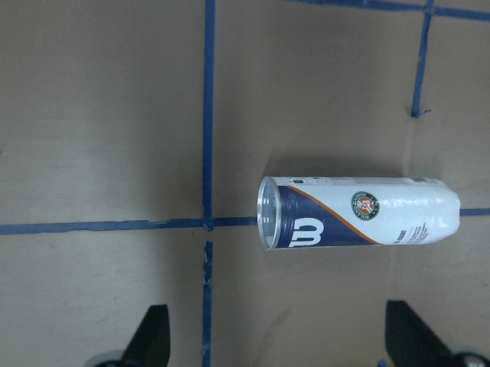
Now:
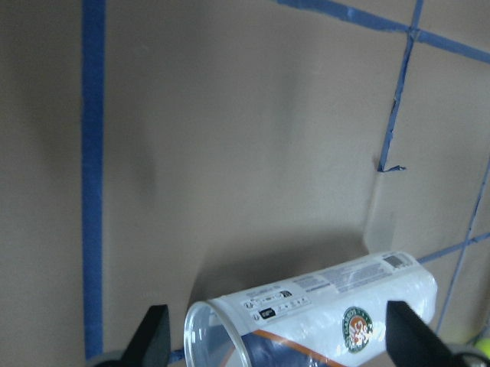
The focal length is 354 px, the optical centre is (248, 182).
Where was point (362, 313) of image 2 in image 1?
[371, 196]
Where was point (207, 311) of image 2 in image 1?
[267, 184]
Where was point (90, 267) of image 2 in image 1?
[206, 149]
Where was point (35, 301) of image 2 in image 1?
[180, 162]
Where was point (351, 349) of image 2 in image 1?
[357, 215]
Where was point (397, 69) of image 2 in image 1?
[418, 37]
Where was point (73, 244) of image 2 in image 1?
[198, 134]
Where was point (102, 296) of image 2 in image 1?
[211, 167]
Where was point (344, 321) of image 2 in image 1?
[354, 197]
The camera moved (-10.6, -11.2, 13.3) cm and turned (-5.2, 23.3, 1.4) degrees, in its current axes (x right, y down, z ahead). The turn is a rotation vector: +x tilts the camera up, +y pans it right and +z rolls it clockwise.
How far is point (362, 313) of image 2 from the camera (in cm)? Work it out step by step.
Same point in image 1: (371, 196)
Lens distortion: small
Corrected for the turn = (371, 196) rotated by (5.2, -23.3, -1.4) degrees = (222, 162)
Parallax in y = 162 - 313 = -151 px
Pixels from centre = 162 - 182 = -20 px
Depth = (focal length * move down - pixels from centre * move ahead) / parallax = (354 * (-11.2) - (-20) * 13.3) / (-151) = (-3964.8 - (-266)) / (-151) = -3698.8 / (-151) = 24.5 cm
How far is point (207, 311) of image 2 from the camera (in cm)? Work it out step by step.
Same point in image 1: (267, 184)
Lens distortion: small
Corrected for the turn = (267, 184) rotated by (5.2, -23.3, -1.4) degrees = (117, 152)
Parallax in y = 152 - 311 = -159 px
Pixels from centre = 152 - 182 = -30 px
Depth = (focal length * move down - pixels from centre * move ahead) / parallax = (354 * (-11.2) - (-30) * 13.3) / (-159) = (-3964.8 - (-399)) / (-159) = -3565.8 / (-159) = 22.4 cm
